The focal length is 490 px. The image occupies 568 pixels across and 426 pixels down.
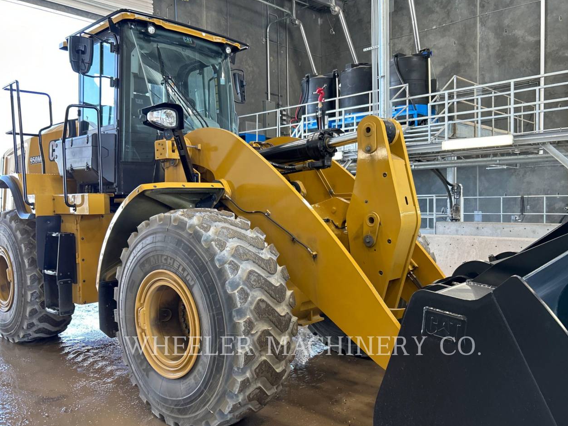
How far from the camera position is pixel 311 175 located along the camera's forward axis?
4.21 m

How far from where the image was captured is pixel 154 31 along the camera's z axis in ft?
13.4

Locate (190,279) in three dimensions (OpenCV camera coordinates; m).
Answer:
(-0.54, 0.38, 2.84)

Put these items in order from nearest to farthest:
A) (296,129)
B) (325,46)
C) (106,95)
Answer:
(106,95) → (296,129) → (325,46)

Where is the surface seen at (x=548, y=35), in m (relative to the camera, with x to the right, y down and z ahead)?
(7.50, -5.03, 13.93)

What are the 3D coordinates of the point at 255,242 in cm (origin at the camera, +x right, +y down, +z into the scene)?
(-16, 17, 283)

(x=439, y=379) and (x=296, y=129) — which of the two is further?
(x=296, y=129)

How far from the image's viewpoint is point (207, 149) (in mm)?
3574

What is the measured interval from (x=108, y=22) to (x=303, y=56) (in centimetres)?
1534

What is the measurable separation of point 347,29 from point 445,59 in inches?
160

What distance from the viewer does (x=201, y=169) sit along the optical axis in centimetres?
368

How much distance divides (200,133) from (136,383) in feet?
5.89

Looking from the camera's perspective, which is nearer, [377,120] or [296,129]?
[377,120]

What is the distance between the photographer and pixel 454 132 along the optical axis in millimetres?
10375

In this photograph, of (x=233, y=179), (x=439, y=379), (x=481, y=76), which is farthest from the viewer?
(x=481, y=76)

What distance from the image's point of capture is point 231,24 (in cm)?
1628

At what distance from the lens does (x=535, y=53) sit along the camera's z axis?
1423 cm

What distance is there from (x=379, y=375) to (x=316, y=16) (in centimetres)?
1732

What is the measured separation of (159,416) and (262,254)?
1.29m

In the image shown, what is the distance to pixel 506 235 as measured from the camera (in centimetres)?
744

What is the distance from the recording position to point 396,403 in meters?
1.96

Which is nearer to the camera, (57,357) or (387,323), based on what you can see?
(387,323)

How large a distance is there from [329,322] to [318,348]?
0.51m
